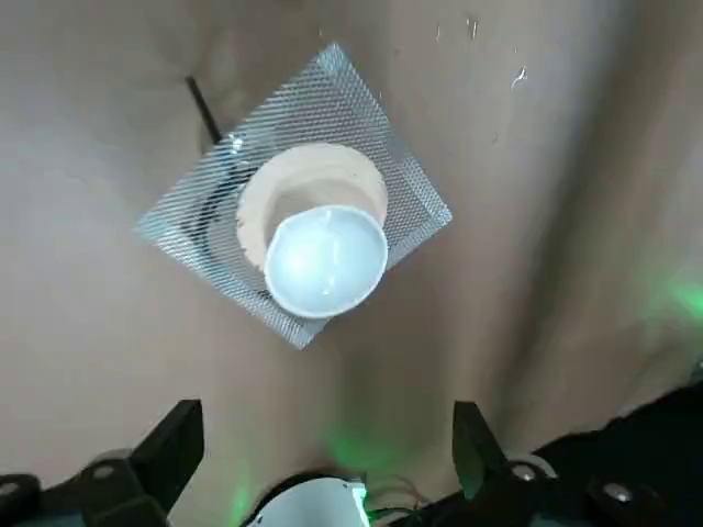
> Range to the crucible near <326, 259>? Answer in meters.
From where the picture was taken, the crucible near <326, 259> is about 0.213 m away.
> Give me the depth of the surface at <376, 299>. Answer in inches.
Seen from the camera, the surface at <376, 299> lies at a depth of 18.1 in.
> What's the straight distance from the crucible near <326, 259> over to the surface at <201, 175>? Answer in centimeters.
The direct distance between the crucible near <326, 259> and the surface at <201, 175> works out to 7.1 cm.
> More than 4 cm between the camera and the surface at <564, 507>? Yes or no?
yes
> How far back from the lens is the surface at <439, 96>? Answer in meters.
The z-distance from the camera to the surface at <439, 96> is 0.363 m.
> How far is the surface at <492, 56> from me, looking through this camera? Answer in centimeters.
The z-distance from the camera to the surface at <492, 56> is 36.3 cm.
